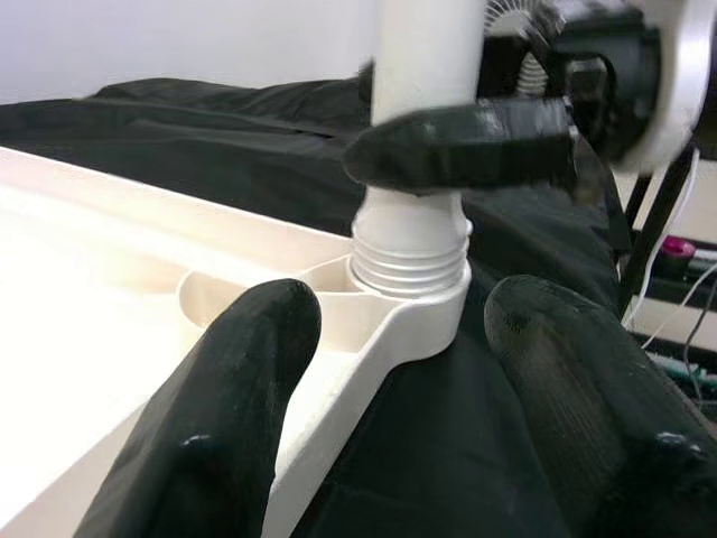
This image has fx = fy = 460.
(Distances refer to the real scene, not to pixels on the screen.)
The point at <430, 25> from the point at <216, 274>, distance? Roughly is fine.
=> roughly 14 centimeters
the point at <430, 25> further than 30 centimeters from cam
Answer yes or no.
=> no
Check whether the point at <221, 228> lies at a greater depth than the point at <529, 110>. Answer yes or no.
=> yes
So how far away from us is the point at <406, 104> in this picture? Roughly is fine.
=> roughly 15 centimeters
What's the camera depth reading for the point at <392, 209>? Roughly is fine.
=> roughly 17 centimeters
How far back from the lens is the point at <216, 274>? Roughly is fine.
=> roughly 22 centimeters
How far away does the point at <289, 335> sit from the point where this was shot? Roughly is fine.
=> roughly 8 centimeters
